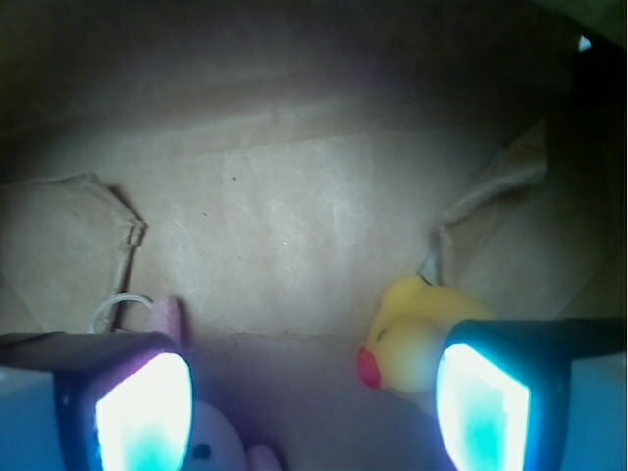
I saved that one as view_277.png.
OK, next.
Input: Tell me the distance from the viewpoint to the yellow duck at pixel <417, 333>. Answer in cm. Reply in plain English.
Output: It's roughly 7.3 centimetres from the lens.
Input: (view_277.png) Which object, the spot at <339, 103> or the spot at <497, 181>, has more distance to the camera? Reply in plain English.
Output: The spot at <339, 103> is farther.
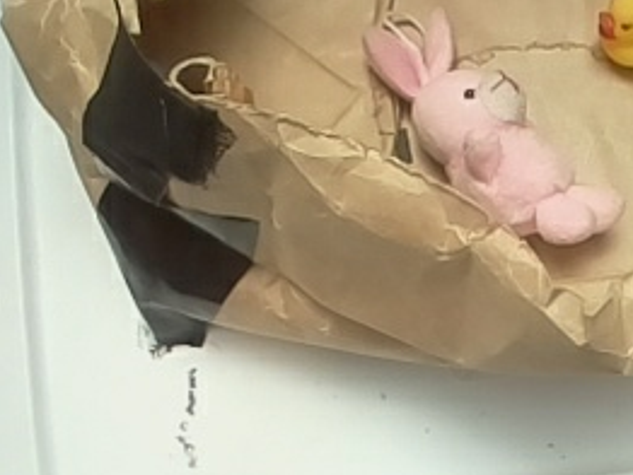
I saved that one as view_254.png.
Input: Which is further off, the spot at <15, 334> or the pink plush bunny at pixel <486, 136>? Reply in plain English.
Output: the spot at <15, 334>
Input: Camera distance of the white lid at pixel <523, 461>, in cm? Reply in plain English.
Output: About 27.4 centimetres from the camera.
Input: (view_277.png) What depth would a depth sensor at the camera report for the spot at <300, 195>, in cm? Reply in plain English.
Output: Looks like 10.5 centimetres.
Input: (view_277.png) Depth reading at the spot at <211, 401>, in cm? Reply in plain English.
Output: Looks like 10.0 centimetres.
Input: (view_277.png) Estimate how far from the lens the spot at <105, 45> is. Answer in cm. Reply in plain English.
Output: 9.5 centimetres or so.
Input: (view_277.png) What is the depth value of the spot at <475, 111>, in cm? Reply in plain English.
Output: It's about 10.0 centimetres away.
